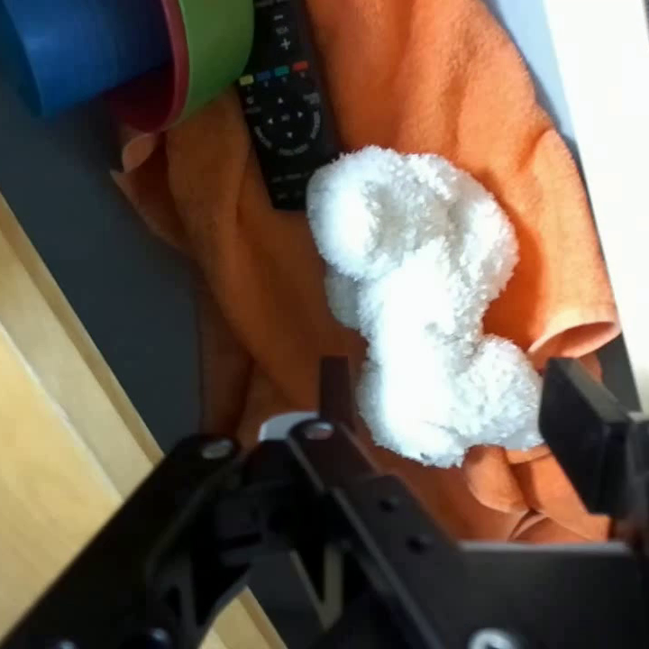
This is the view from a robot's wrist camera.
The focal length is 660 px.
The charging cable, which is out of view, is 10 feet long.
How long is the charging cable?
The charging cable is 10 feet long.
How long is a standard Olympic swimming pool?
A standard Olympic swimming pool is 50 metres long.
What's the camera depth reading for the white fluffy toy at x=418, y=298? In millimeters, please. Tell me briefly.
About 325 millimeters from the camera.
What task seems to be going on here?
The gripper seems to be about to pick up the fluffy white object.
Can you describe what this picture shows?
A black gripper is positioned around a fluffy white object lying on an orange cloth, with a black remote control and blue, red and green items nearby.
